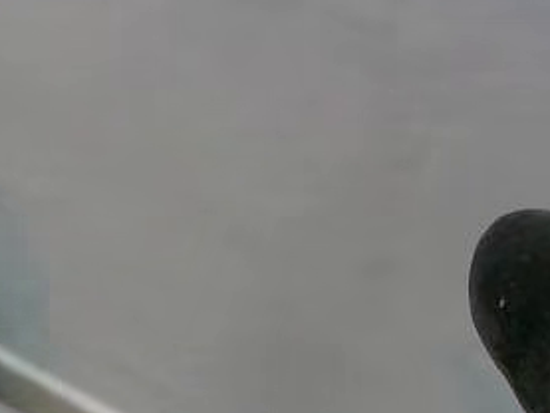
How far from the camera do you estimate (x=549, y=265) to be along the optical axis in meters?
0.092

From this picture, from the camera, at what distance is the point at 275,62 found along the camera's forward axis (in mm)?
580

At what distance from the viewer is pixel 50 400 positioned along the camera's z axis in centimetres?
89.3

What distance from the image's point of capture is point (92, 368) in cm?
85.6

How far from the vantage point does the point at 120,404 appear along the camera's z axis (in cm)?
87.2

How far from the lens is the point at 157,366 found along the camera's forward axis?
816 millimetres

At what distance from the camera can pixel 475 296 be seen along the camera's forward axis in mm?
109

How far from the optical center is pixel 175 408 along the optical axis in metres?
0.842
